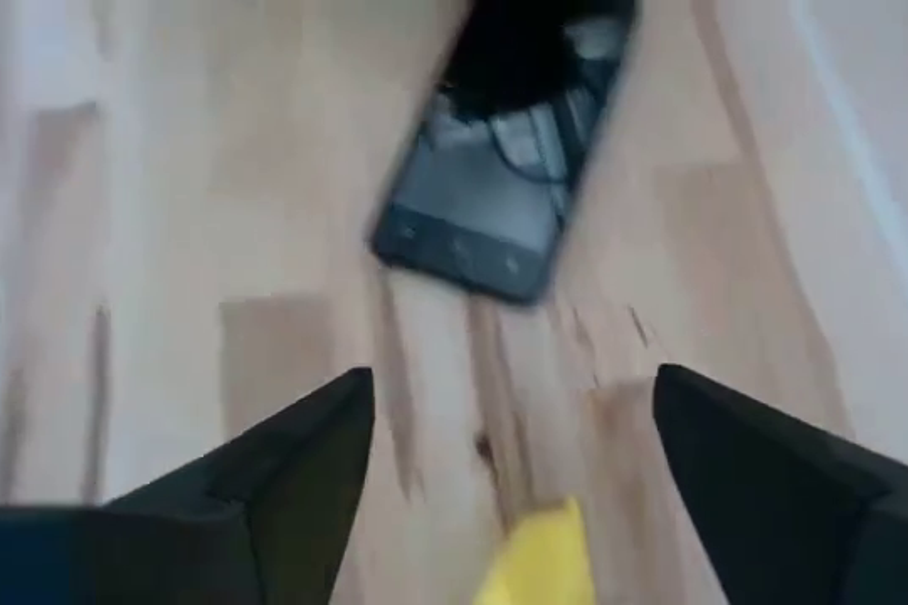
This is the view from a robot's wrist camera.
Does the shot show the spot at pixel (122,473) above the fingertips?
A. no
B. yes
A
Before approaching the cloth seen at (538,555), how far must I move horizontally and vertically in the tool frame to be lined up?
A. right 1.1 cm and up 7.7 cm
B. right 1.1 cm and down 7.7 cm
B
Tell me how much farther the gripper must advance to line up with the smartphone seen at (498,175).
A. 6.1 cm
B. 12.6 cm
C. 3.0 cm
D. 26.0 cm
B
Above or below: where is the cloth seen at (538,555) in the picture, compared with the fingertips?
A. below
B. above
A
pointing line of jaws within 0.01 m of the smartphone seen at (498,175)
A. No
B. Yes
A
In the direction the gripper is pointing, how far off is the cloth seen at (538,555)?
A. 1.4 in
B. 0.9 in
A
